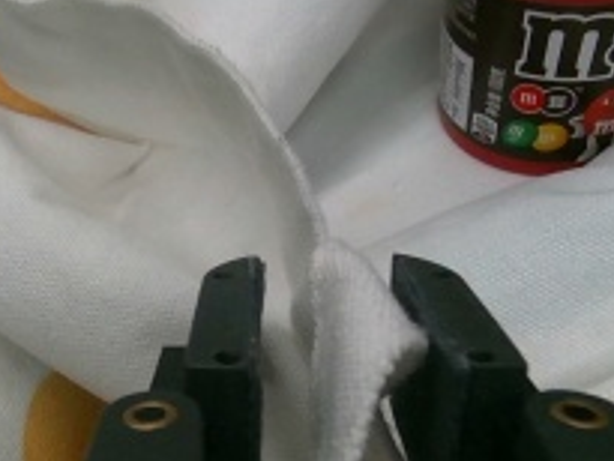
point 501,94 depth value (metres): 0.182
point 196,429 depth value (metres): 0.065
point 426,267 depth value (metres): 0.099
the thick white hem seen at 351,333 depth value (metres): 0.082
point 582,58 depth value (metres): 0.167
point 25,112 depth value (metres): 0.154
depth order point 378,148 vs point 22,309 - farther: point 378,148
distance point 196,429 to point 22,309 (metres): 0.045
